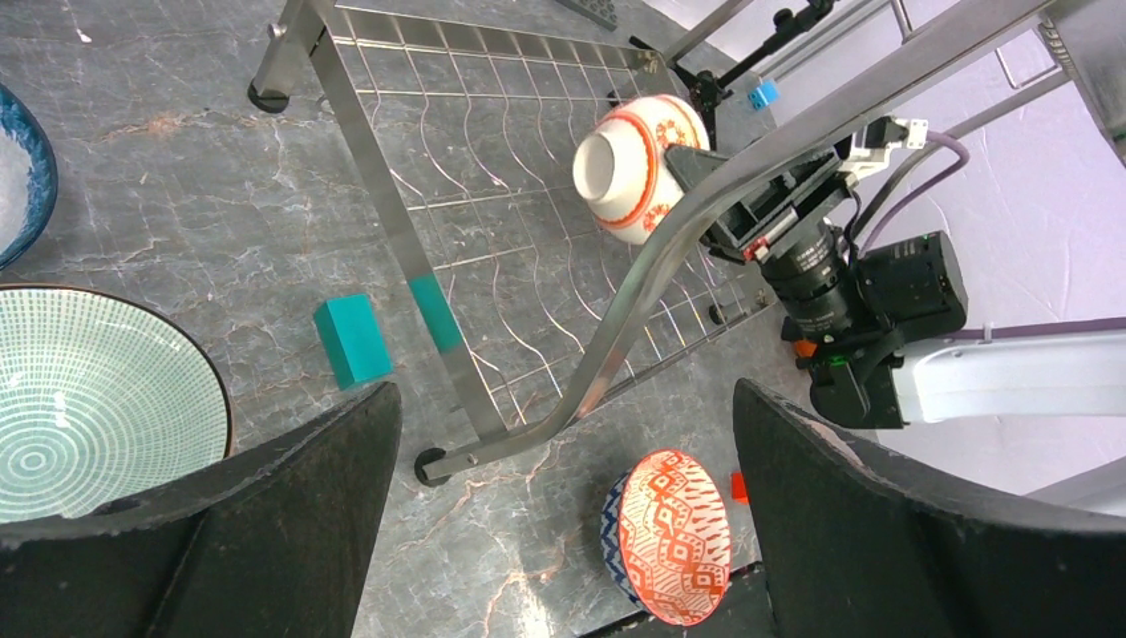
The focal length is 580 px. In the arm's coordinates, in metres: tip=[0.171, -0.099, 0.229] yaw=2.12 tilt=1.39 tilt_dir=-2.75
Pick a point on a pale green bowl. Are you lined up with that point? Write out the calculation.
Pale green bowl: pixel (114, 406)
Where the gripper would land if lowered straight down: (302, 499)
Error right in the image ≈ -0.091 m
Error up in the image ≈ 0.025 m
Image right, in the arm's axes = (cos(yaw), sin(yaw)) = (cos(2.12), sin(2.12)) = (-0.522, 0.853)
Image up, in the arm's axes = (-sin(yaw), cos(yaw)) = (-0.853, -0.522)
Move = error right · image right + error up · image up = -0.091 · (-0.522, 0.853) + 0.025 · (-0.853, -0.522) = (0.026, -0.091) m
New position = tip + move = (0.171, -0.099) + (0.026, -0.091) = (0.197, -0.190) m
Length of the move = √(0.026² + (-0.091)²) = 0.095 m
Lined up (within 0.02 m)? 0.095 ≥ 0.02, so no
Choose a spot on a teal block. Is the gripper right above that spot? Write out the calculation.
Teal block: pixel (345, 322)
Where the gripper would land if lowered straight down: (302, 499)
Error right in the image ≈ -0.001 m
Error up in the image ≈ 0.096 m
Image right, in the arm's axes = (cos(yaw), sin(yaw)) = (cos(2.12), sin(2.12)) = (-0.522, 0.853)
Image up, in the arm's axes = (-sin(yaw), cos(yaw)) = (-0.853, -0.522)
Move = error right · image right + error up · image up = -0.001 · (-0.522, 0.853) + 0.096 · (-0.853, -0.522) = (-0.081, -0.051) m
New position = tip + move = (0.171, -0.099) + (-0.081, -0.051) = (0.090, -0.150) m
Length of the move = √((-0.081)² + (-0.051)²) = 0.096 m
Lined up (within 0.02 m)? 0.096 ≥ 0.02, so no
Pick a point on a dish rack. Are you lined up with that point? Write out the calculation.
Dish rack: pixel (466, 103)
Where the gripper would land if lowered straight down: (302, 499)
Error right in the image ≈ 0.070 m
Error up in the image ≈ 0.331 m
Image right, in the arm's axes = (cos(yaw), sin(yaw)) = (cos(2.12), sin(2.12)) = (-0.522, 0.853)
Image up, in the arm's axes = (-sin(yaw), cos(yaw)) = (-0.853, -0.522)
Move = error right · image right + error up · image up = 0.070 · (-0.522, 0.853) + 0.331 · (-0.853, -0.522) = (-0.319, -0.113) m
New position = tip + move = (0.171, -0.099) + (-0.319, -0.113) = (-0.148, -0.212) m
Length of the move = √((-0.319)² + (-0.113)²) = 0.338 m
Lined up (within 0.02 m)? 0.338 ≥ 0.02, so no
